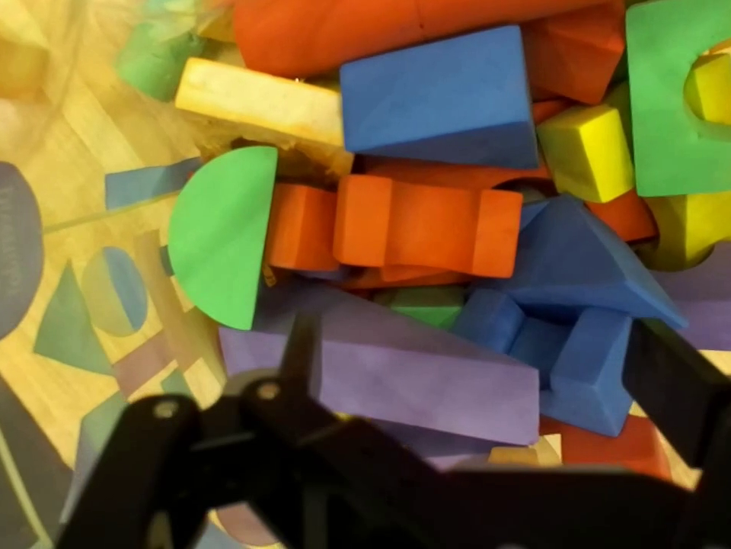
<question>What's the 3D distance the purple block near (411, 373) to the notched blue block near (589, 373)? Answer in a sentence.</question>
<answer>distance from the purple block near (411, 373) to the notched blue block near (589, 373) is roughly 7 cm</answer>
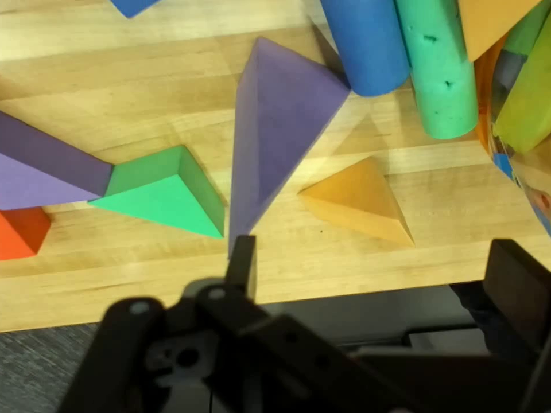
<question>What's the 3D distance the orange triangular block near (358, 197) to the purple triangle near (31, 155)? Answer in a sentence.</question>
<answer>distance from the orange triangular block near (358, 197) to the purple triangle near (31, 155) is roughly 23 cm</answer>
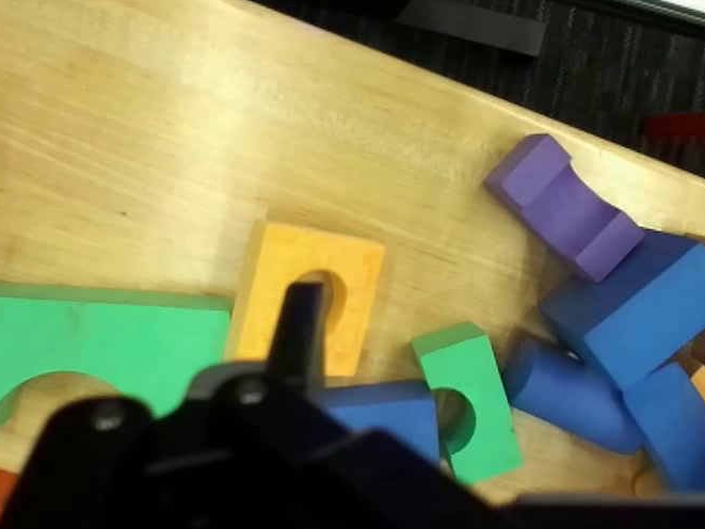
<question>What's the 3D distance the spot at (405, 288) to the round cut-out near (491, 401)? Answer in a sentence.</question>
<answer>distance from the spot at (405, 288) to the round cut-out near (491, 401) is roughly 8 cm</answer>
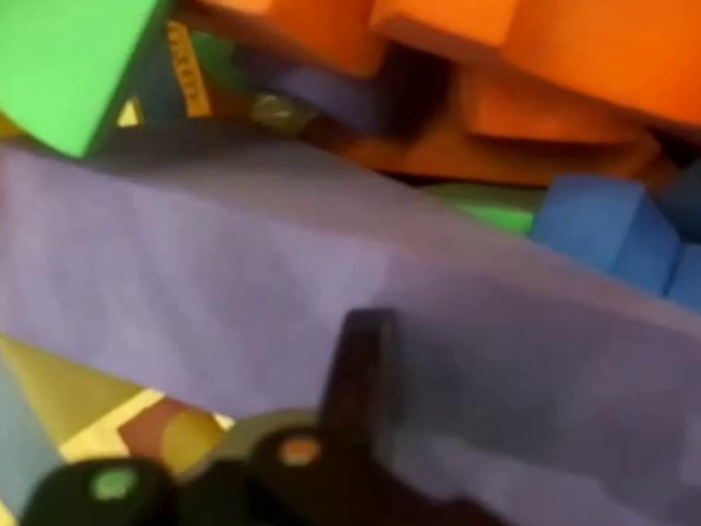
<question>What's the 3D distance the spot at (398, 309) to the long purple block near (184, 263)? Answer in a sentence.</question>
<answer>distance from the spot at (398, 309) to the long purple block near (184, 263) is roughly 4 cm</answer>
